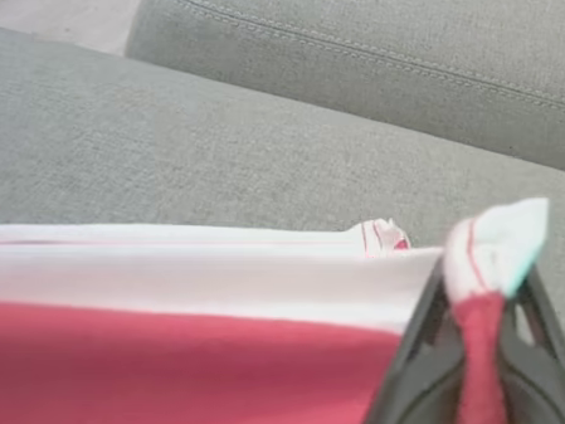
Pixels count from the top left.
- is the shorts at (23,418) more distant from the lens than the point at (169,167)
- no
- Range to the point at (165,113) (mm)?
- roughly 317 millimeters
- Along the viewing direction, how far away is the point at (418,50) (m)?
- roughly 0.451 meters
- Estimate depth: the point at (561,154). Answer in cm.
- roughly 42.3 centimeters
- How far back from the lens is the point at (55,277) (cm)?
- roughly 18.1 centimeters
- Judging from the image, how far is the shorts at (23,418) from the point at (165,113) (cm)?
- roughly 18.9 centimeters
